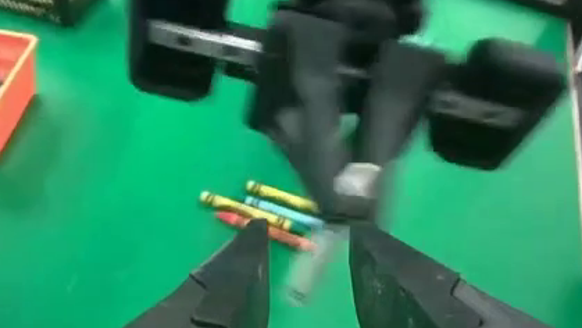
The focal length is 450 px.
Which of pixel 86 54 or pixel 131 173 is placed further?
pixel 86 54

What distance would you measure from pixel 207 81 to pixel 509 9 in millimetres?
567

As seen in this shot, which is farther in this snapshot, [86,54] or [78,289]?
[86,54]

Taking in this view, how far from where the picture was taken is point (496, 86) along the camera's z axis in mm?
200

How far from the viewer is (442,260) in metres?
0.379

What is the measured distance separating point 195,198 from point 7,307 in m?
0.154

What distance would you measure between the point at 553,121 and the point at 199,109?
0.386 metres

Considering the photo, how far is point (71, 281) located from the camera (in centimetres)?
31.7

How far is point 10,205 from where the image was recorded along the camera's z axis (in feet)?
1.120

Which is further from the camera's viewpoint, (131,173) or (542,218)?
(542,218)

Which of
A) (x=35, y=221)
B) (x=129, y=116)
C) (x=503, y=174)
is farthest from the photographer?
(x=503, y=174)

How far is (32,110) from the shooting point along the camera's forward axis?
0.397m

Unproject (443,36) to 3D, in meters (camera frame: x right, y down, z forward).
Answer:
(0.191, -0.160, 0.571)

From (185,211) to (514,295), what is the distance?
276mm

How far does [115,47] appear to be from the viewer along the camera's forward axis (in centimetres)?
46.1

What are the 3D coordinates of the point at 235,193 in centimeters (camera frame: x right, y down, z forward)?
(-4.8, 2.5, 38.3)

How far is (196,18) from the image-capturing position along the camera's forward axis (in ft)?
0.603

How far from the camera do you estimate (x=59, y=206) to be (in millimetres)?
348

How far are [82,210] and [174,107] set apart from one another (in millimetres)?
131

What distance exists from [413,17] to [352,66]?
1.42 inches

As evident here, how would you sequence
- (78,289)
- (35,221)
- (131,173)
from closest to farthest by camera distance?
1. (78,289)
2. (35,221)
3. (131,173)

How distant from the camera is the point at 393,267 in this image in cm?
8.0

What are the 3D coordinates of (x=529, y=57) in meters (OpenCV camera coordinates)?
(0.101, -0.045, 0.194)
